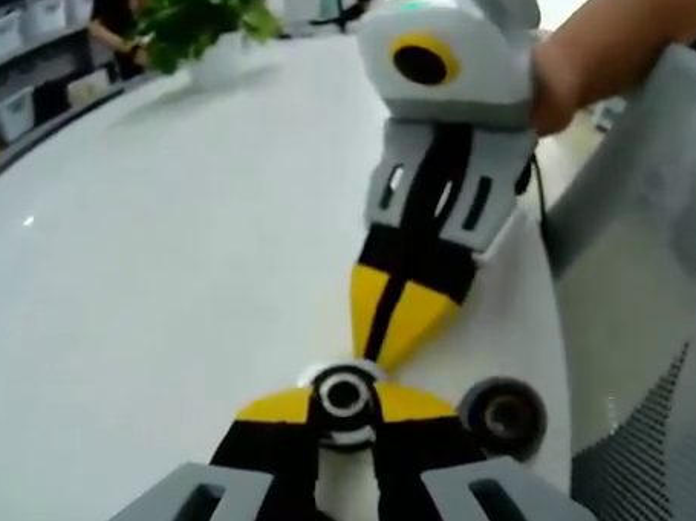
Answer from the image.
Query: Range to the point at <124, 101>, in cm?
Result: Around 75.8 cm
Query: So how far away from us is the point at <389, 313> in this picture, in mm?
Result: Around 155 mm
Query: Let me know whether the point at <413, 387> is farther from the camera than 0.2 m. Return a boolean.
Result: False
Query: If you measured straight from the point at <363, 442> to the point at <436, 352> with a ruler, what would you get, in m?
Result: Around 0.062 m
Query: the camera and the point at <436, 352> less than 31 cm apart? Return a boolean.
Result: True
